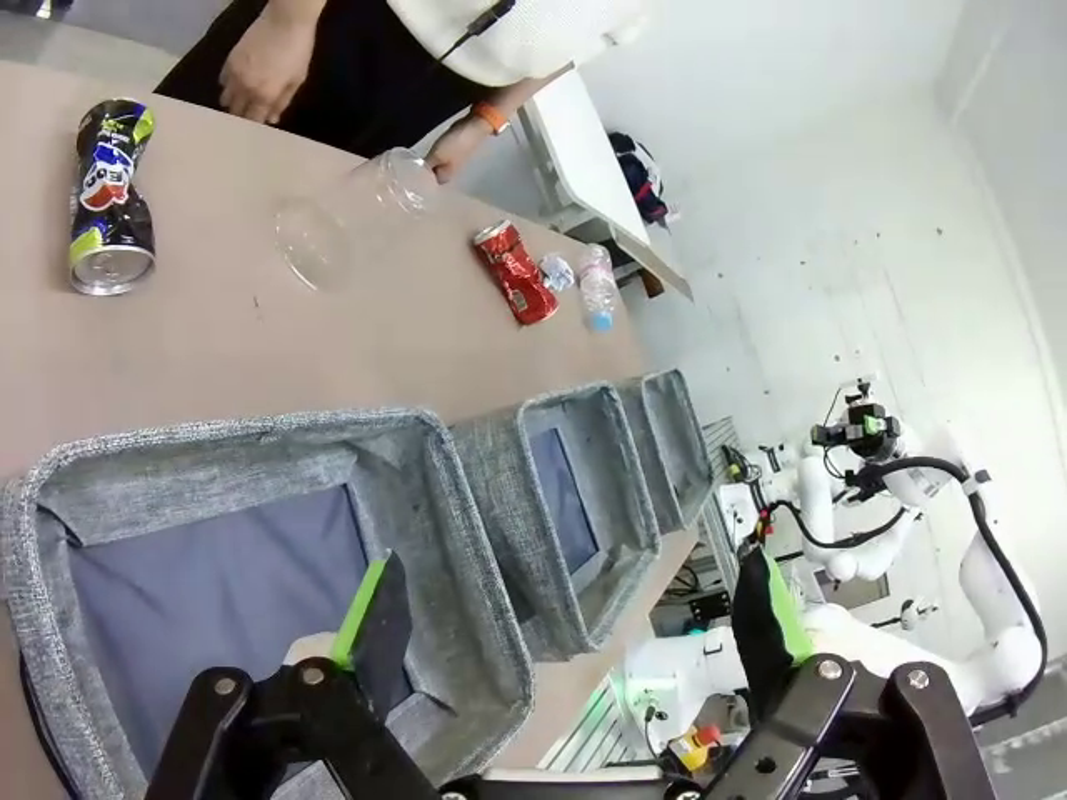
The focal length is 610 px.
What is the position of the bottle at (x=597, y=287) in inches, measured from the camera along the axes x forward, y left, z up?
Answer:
(37.8, -3.8, 7.8)
